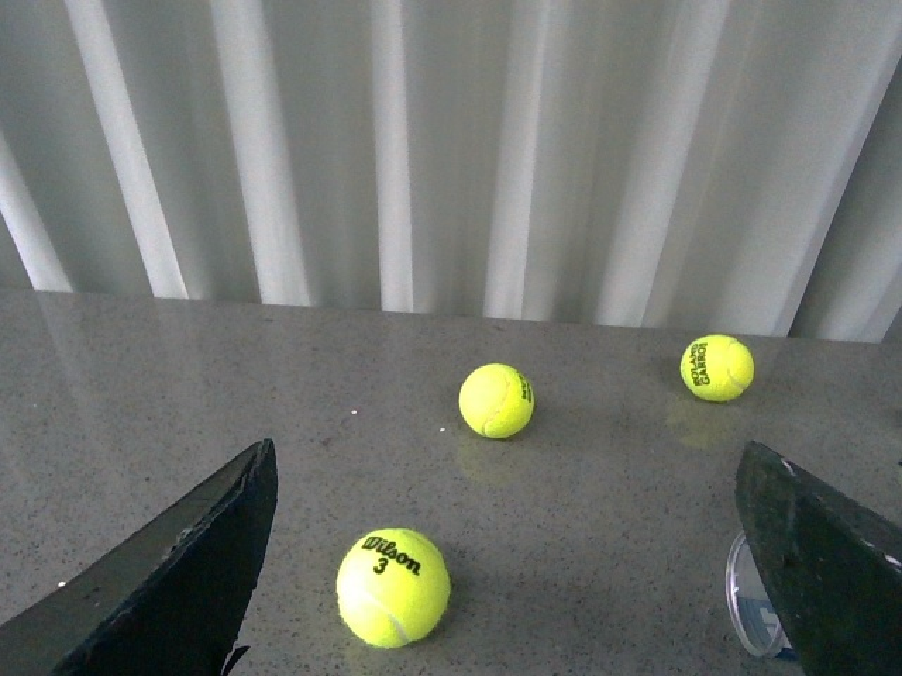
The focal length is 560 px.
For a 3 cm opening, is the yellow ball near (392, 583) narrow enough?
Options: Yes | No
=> No
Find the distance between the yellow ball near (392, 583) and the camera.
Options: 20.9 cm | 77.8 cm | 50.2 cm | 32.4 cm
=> 32.4 cm
